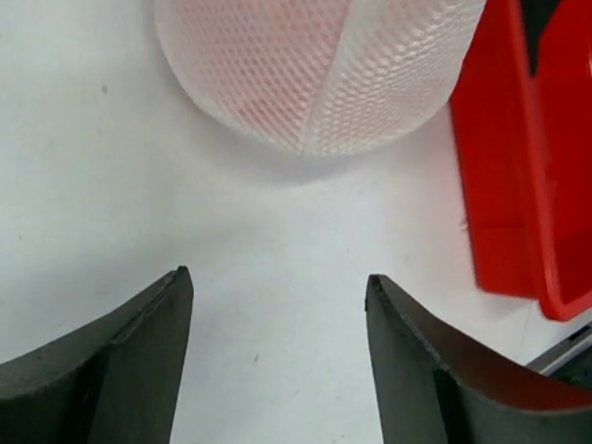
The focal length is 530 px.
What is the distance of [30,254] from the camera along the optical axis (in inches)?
10.12

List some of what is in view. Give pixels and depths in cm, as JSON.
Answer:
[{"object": "laundry bag", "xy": [315, 42], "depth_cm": 20.1}]

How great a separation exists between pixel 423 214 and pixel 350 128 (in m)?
0.20

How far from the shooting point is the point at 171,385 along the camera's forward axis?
12.7 cm

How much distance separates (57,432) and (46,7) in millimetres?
256

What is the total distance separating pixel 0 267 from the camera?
9.84 inches

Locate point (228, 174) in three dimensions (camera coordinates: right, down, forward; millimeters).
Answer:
(-41, -29, 320)

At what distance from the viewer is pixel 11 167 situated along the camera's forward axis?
0.831ft

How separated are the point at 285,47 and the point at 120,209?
13.3 centimetres

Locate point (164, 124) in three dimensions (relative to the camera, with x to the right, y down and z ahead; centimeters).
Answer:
(-7.4, -5.5, 29.8)

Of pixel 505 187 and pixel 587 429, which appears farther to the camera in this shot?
pixel 505 187

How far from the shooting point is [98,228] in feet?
0.91

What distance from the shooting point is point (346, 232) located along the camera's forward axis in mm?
373

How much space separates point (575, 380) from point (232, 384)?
371 millimetres

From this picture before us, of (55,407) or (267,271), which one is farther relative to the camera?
(267,271)

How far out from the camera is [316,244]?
357mm

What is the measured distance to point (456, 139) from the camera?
1.446ft

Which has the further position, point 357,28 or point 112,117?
point 112,117
